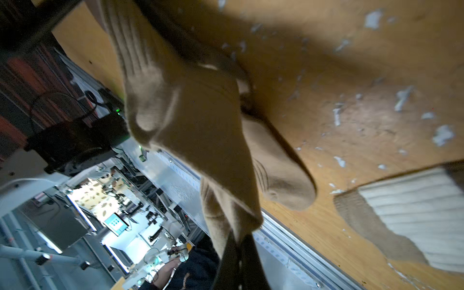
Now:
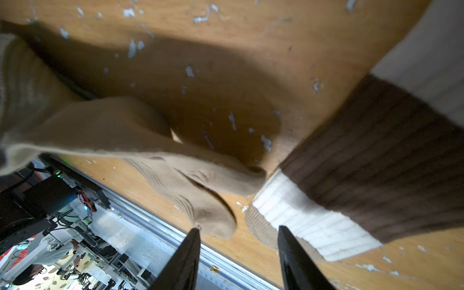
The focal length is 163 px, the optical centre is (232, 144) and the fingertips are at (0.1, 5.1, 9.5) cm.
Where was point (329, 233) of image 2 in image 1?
[461, 247]
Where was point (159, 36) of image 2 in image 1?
out of view
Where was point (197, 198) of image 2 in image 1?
[279, 168]
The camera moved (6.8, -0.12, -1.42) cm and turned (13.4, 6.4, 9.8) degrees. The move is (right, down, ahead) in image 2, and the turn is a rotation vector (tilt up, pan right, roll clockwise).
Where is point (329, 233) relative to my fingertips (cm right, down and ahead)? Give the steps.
Same point in image 1: (461, 247)
Lens distortion: small
Corrected for the turn = (461, 247) rotated by (-13.4, -6.4, -9.8) degrees = (458, 245)
Parallax in x = 458 − 329 = 129 px
Pixels from centre = 458 − 232 = 226 px
Depth = (focal length × move right − pixels from centre × move ahead) ÷ parallax = (163 × 6.8 − 226 × (-1.42)) ÷ 129 = (1108.4 − (-320.92)) ÷ 129 = 1429.32 ÷ 129 = 11.1 cm
Right of the camera ≈ 6.7 cm
Down from the camera ≈ 5.7 cm
Offset = (right, down, depth) − fingertips = (6.7, 5.7, 11.1) − (0.1, 5.1, 9.5) = (6.6, 0.6, 1.6) cm
Between the fingers? no
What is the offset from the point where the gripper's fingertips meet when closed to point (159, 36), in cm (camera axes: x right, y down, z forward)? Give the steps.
Same point in image 1: out of view, so can't triangulate
Depth ≈ 9.2 cm
Right of the camera ≈ -4.2 cm
Down from the camera ≈ -5.7 cm
Offset = (right, down, depth) − fingertips = (-4.2, -5.7, 9.2) − (0.1, 5.1, 9.5) = (-4.3, -10.8, -0.3) cm
Between the fingers? no
